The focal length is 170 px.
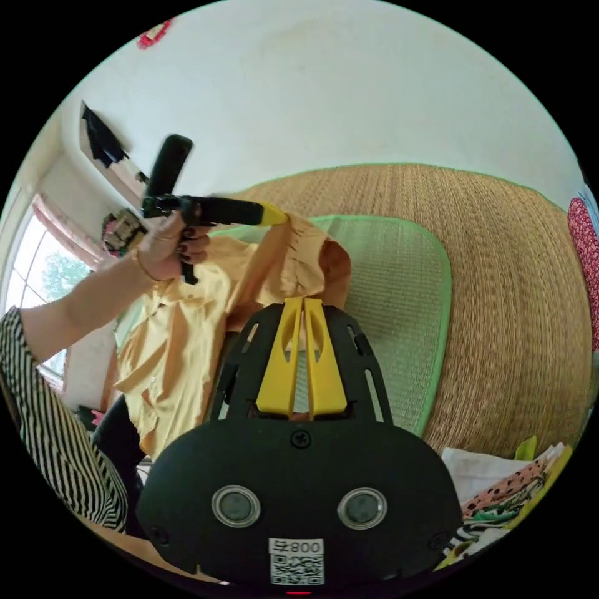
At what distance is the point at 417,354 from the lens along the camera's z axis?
0.736 feet

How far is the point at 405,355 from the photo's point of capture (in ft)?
0.761

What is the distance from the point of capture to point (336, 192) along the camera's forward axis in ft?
1.631

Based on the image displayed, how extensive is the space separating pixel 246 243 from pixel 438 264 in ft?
1.705

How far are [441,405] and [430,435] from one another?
0.047 m

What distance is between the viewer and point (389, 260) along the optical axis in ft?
1.033

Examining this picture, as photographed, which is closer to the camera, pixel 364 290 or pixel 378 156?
pixel 364 290

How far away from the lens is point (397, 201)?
379 millimetres

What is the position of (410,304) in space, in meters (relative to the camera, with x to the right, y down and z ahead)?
(0.185, -0.004, 0.262)

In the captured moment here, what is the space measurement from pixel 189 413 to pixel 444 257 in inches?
26.74

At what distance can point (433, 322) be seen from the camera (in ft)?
0.758

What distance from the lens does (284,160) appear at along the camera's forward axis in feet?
2.173

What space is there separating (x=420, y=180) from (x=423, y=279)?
1.280ft

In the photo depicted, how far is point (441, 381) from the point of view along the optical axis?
19.2 cm

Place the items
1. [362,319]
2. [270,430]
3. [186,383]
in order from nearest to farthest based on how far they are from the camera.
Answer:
[270,430] → [362,319] → [186,383]

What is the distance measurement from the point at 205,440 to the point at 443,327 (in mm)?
311

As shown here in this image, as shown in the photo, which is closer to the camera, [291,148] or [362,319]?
[362,319]

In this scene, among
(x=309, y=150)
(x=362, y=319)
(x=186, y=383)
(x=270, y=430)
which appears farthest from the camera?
(x=309, y=150)

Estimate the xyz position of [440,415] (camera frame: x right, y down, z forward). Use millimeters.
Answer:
(197, 154, 170)

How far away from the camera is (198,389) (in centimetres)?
35.7

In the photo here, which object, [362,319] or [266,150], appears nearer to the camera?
[362,319]

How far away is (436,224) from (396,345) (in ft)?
0.973

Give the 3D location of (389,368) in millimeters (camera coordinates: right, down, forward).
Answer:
(133, 93, 234)
